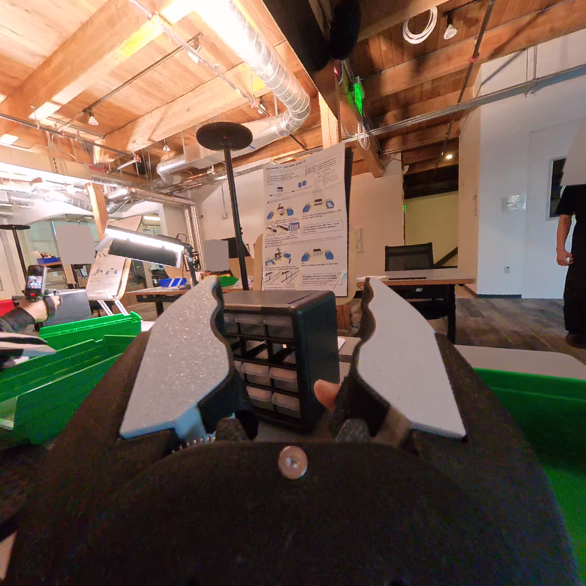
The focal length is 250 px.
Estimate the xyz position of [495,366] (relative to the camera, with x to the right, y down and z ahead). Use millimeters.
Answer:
(464, 168, 563)

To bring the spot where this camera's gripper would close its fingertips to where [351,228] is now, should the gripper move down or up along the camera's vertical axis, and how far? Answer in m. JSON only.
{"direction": "up", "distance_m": 0.171}

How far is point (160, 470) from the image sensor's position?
0.048 meters

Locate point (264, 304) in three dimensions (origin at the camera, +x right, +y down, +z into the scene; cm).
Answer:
(-4.5, 1.9, 39.1)

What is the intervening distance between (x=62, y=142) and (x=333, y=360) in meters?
6.116

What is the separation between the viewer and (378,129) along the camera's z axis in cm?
404.5

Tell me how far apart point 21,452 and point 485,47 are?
5.078 metres

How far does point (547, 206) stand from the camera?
3539mm

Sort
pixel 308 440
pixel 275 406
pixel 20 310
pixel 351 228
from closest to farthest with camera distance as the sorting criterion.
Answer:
pixel 308 440 → pixel 275 406 → pixel 351 228 → pixel 20 310

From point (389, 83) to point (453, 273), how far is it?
3284mm

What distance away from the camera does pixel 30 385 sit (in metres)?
0.556

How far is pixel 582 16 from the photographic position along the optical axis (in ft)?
8.786

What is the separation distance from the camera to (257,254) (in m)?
0.822

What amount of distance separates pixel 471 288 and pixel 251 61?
15.064 ft

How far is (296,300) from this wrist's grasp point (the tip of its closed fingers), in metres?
0.274

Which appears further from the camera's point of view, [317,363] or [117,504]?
[317,363]

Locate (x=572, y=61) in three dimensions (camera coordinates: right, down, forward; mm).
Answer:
(3587, -2969, 3153)

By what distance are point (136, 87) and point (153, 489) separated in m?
4.846

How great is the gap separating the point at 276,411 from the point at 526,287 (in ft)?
16.214

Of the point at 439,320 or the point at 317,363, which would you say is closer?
the point at 317,363

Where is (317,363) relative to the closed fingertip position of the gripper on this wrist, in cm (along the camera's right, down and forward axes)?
(4.1, 12.6, 26.6)

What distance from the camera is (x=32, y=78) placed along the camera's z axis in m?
2.989

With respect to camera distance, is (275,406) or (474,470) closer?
(474,470)

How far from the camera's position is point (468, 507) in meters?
0.044

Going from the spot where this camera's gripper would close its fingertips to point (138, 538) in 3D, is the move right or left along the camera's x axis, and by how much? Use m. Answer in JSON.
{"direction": "left", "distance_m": 0.025}

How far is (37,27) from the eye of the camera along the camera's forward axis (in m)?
2.436

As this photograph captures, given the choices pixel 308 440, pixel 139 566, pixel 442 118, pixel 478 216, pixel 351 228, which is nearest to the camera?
pixel 139 566
